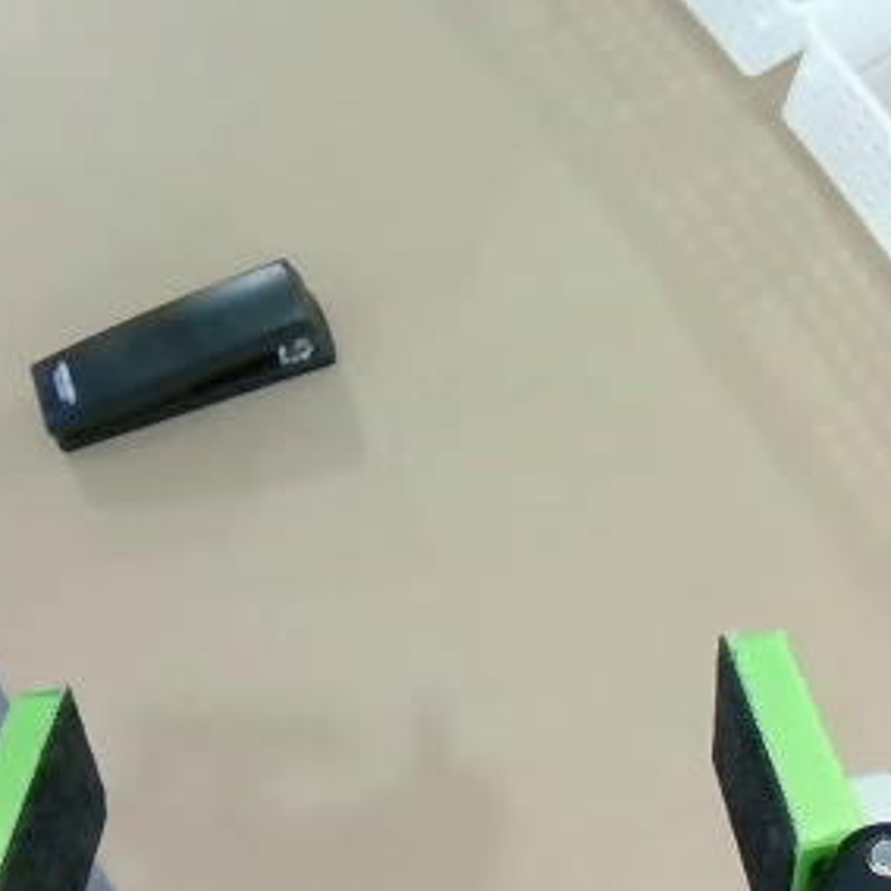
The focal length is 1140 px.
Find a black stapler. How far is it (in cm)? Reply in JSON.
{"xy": [252, 334], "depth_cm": 42.6}
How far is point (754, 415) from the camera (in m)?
0.457
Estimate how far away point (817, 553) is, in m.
0.438
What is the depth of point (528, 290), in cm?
47.8
